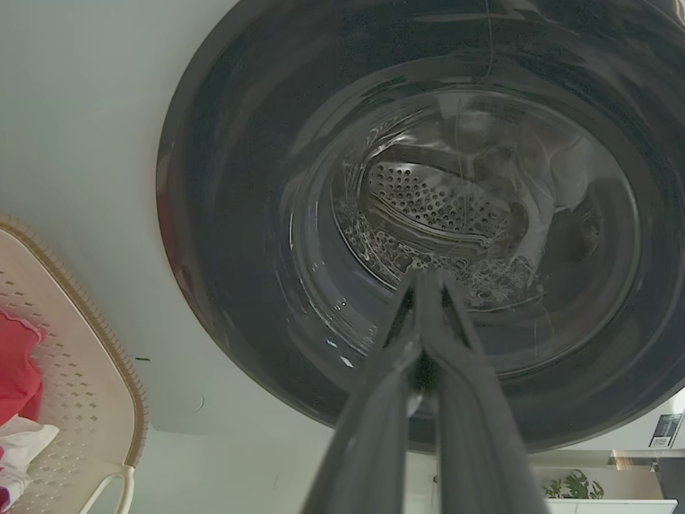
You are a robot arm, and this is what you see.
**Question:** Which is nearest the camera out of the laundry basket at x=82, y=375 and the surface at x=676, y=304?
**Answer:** the surface at x=676, y=304

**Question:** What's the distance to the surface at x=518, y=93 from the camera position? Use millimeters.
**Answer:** 280 millimeters

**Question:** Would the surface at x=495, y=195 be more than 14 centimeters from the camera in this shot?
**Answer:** yes

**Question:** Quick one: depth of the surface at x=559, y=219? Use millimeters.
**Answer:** 330 millimeters

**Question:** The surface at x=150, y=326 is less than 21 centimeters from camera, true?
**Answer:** no

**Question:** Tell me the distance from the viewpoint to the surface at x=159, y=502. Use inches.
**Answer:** 29.7 inches

